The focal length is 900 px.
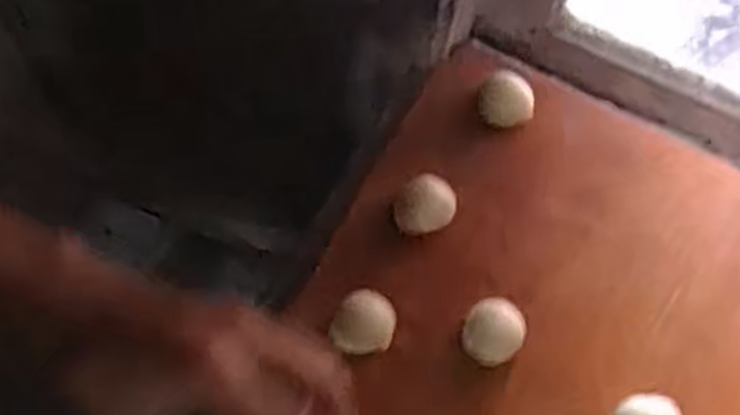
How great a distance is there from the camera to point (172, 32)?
112.6 cm

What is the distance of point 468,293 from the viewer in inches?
20.64

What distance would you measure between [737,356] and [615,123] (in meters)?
0.152

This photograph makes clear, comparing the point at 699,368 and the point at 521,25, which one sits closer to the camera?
the point at 699,368

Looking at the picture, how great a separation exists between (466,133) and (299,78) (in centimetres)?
63.0

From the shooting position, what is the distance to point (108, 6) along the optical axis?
110.0cm

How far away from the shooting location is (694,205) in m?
0.544

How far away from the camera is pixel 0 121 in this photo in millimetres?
1186

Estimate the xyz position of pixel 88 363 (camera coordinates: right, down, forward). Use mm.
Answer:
(-119, 66, 376)

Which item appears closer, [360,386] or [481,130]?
[360,386]

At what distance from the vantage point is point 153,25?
1117mm

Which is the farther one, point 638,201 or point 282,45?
point 282,45

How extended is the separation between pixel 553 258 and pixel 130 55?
0.774 m

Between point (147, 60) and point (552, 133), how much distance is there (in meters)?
0.729

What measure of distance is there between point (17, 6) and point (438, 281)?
2.621ft

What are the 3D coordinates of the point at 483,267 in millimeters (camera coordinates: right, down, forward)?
(66, 35, 530)

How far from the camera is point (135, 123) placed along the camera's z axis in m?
1.198

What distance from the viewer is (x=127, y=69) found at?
115.9cm

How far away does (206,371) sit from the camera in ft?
1.190

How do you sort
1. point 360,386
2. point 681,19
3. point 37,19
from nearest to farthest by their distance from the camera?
1. point 360,386
2. point 37,19
3. point 681,19

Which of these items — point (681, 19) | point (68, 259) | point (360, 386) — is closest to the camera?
point (68, 259)

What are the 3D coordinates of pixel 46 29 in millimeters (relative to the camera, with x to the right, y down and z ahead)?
(-405, -223, 1123)

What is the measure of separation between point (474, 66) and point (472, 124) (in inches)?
1.45
